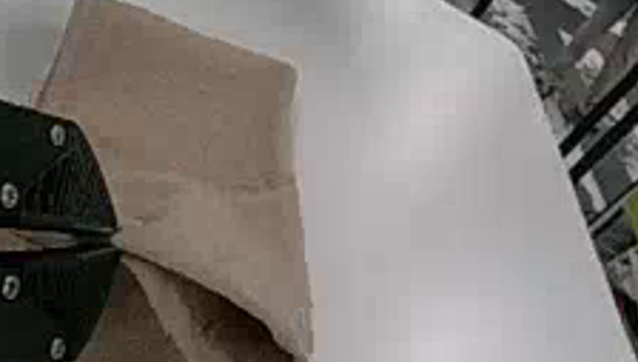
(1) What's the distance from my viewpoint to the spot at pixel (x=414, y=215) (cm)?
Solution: Its depth is about 52.9 cm.
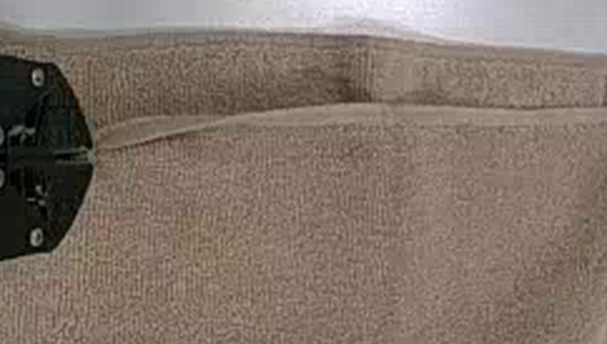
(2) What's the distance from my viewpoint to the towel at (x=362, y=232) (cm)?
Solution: Its depth is about 25.1 cm.
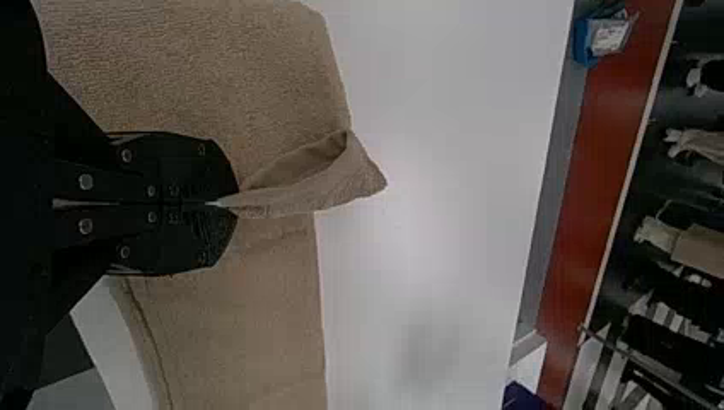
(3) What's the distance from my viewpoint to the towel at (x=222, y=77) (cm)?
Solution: Its depth is about 27.8 cm.
